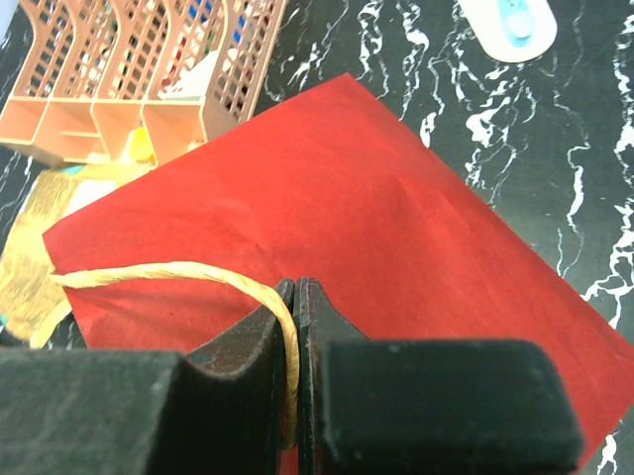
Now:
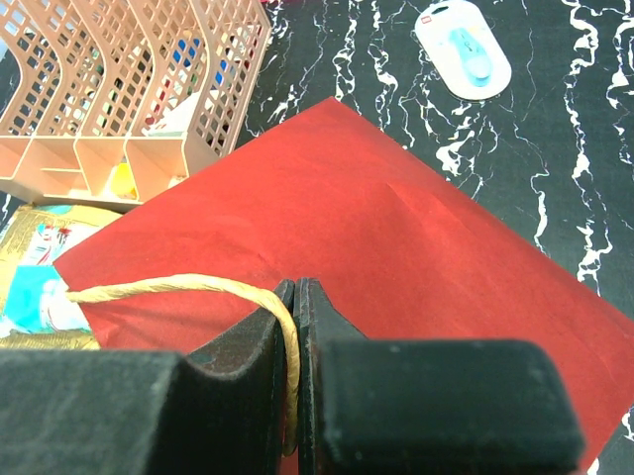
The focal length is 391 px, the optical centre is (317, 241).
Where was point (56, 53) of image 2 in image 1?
[69, 8]
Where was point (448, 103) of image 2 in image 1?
[482, 66]
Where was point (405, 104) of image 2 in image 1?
[436, 66]
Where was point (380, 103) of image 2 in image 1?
[408, 65]
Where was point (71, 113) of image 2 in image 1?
[87, 73]
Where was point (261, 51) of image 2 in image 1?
[281, 5]
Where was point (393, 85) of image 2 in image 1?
[423, 45]
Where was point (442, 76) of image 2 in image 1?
[477, 35]
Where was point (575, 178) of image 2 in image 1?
[617, 152]
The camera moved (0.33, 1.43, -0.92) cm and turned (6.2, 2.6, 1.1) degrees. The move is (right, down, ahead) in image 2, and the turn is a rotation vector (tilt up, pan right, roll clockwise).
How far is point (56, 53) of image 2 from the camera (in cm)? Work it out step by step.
Same point in image 1: (69, 8)
Lens distortion: small
Corrected for the turn = (69, 8) rotated by (-6.2, -2.6, -1.1) degrees = (54, 61)
Parallax in y = 61 - 53 = 8 px, too small to triangulate
Depth ≈ 51.8 cm
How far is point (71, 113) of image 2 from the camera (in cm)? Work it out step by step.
Same point in image 1: (87, 73)
Lens distortion: small
Corrected for the turn = (87, 73) rotated by (-6.2, -2.6, -1.1) degrees = (69, 122)
Parallax in y = 122 - 113 = 9 px, too small to triangulate
Depth ≈ 54.4 cm
